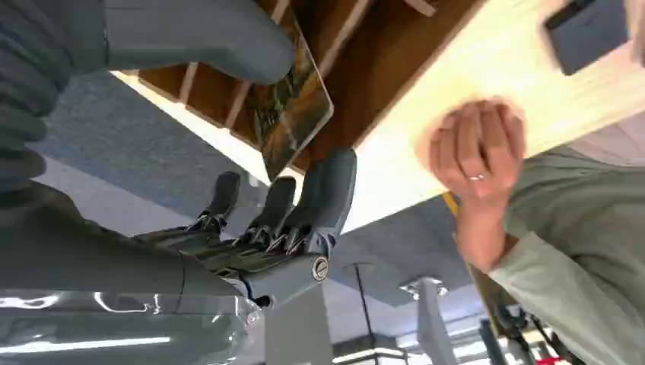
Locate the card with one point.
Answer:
[292, 106]

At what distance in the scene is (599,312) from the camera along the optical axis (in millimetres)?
414

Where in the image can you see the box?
(365, 54)
